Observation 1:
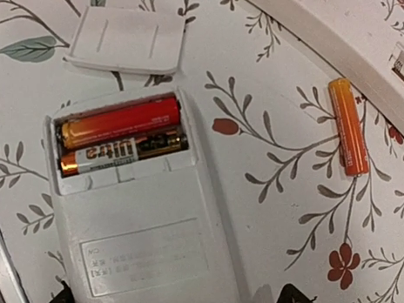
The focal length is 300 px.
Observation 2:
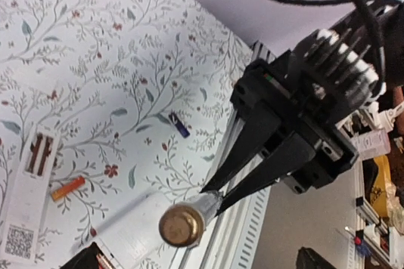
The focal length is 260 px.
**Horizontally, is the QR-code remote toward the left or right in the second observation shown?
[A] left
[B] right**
A

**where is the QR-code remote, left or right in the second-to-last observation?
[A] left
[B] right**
B

